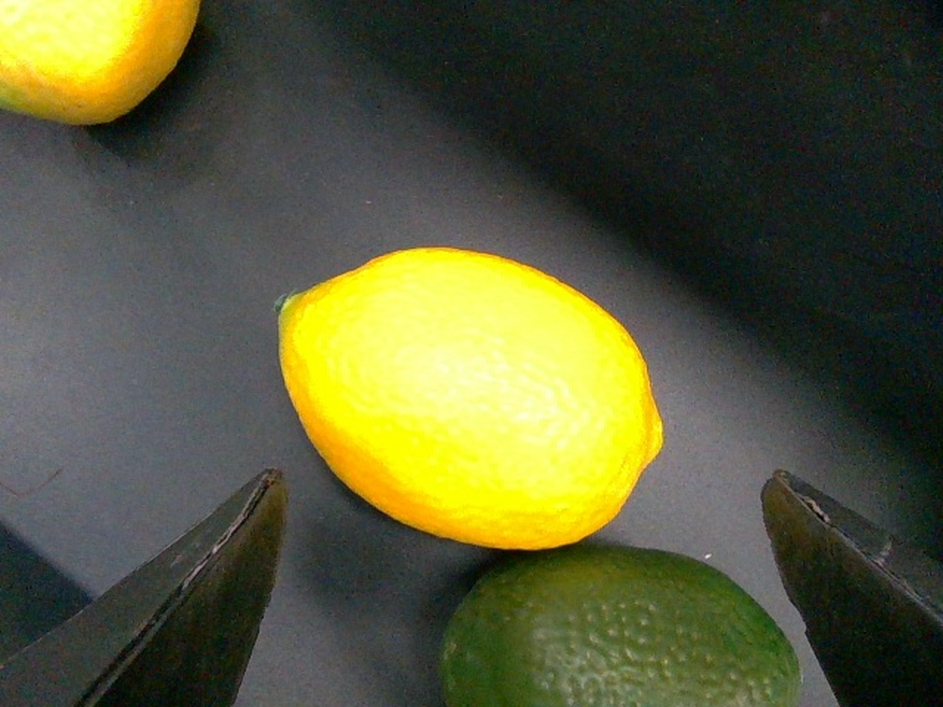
the matte black shelf deck at (149,293) side relative to gripper (left/right) - Left
fingertip-to-dark green pebbled fruit at (619,637) displacement - 0.02 m to the right, 0.04 m down, 0.00 m forward
the yellow oval lemon at (467,395) depth (from camera) - 0.12 m
approach-axis distance from the fingertips to the matte black shelf deck at (149,293) - 0.08 m
